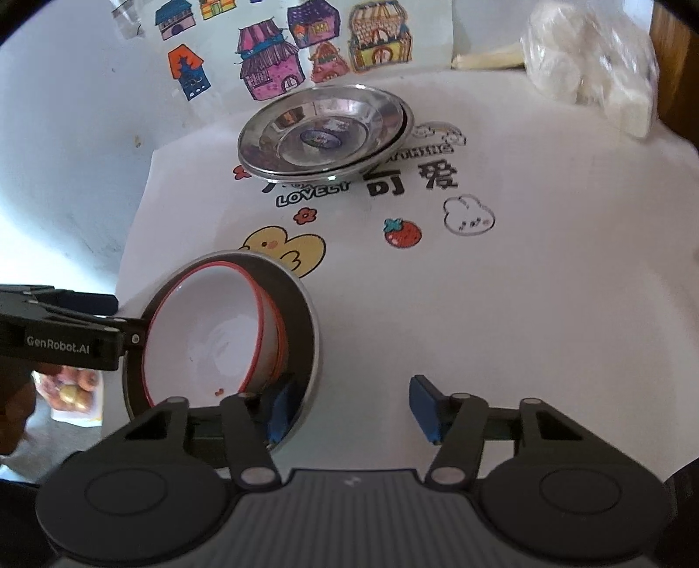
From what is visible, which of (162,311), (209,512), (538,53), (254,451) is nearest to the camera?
(209,512)

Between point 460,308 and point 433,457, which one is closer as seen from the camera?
point 433,457

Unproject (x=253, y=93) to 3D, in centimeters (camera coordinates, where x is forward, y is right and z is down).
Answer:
(34.5, -13.1, -27.4)

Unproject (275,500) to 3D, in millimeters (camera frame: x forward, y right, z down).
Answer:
(48, -14, 34)

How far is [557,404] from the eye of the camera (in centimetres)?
16.0

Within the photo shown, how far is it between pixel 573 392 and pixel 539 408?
0.118 meters

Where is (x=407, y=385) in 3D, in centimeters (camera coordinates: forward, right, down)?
(18.3, 3.2, 4.8)

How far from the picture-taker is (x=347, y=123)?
0.969 ft

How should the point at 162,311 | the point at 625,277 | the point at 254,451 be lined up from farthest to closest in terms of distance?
the point at 625,277
the point at 162,311
the point at 254,451

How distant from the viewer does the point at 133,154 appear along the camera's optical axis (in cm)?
36.1

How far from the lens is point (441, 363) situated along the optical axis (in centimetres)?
18.6

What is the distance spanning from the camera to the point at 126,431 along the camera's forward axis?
2.45 inches

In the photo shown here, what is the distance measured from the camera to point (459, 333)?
192 mm

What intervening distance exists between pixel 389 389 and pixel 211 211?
231 mm

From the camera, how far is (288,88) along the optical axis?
1.150 feet

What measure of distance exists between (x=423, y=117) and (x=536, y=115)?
141 millimetres

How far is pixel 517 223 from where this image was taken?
22.2cm

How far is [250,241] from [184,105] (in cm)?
26.5

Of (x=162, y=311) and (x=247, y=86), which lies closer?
(x=162, y=311)

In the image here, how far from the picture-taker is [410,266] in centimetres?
21.9

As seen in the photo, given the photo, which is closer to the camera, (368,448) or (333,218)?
(368,448)

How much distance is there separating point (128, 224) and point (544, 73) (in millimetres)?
693

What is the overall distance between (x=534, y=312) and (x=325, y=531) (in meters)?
0.194
